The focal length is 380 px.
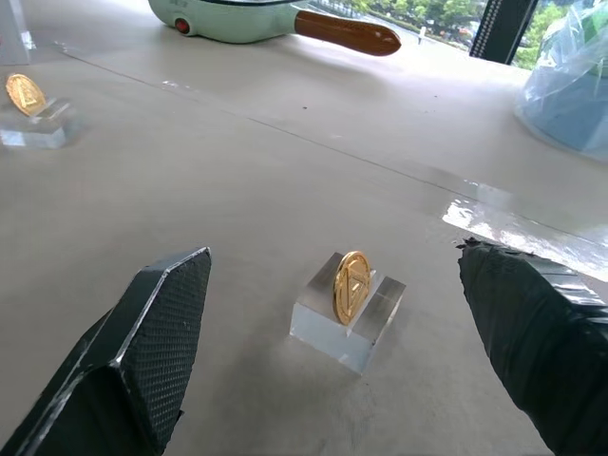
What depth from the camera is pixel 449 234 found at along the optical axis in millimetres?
218

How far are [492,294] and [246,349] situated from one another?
91 mm

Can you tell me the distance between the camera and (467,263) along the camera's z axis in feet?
0.319

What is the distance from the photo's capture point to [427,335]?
0.515 ft

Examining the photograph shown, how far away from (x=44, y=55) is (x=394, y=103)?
339mm

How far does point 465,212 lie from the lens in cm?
24.1

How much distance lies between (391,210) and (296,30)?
0.334 meters

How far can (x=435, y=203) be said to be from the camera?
0.242 meters

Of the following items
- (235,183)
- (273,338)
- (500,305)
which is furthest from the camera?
(235,183)

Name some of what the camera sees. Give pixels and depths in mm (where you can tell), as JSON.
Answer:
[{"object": "gold coin", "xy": [351, 285], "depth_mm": 132}, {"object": "clear block", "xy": [325, 331]}]

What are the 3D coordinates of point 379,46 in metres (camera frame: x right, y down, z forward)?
(0.094, -0.212, 0.436)

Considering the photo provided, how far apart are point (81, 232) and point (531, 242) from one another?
0.823 ft

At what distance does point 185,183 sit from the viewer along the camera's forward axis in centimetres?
21.5

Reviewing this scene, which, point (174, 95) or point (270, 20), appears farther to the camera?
point (270, 20)

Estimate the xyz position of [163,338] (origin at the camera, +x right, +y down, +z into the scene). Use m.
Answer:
(-0.026, 0.022, 0.072)

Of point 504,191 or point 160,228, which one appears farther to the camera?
point 504,191

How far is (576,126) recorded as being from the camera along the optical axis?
0.364m

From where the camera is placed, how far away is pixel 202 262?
100mm
